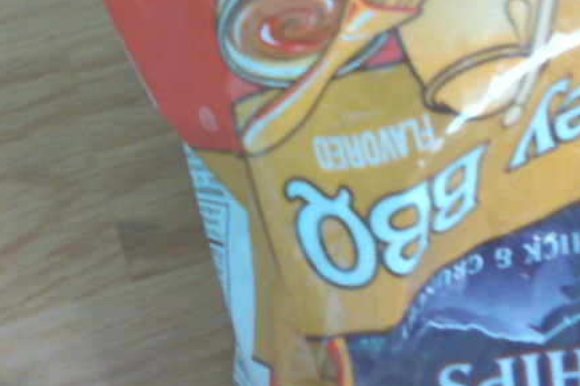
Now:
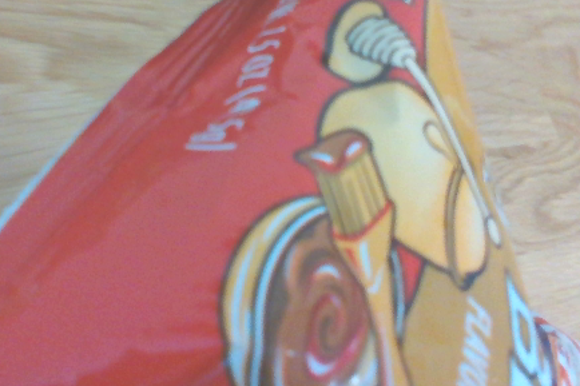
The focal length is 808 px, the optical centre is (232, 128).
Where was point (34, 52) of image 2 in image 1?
out of view
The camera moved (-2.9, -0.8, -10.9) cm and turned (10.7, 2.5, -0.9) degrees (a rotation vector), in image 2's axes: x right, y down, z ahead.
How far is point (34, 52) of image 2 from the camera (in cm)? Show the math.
Match in image 1: out of view, so can't triangulate
Depth ≈ 28.7 cm
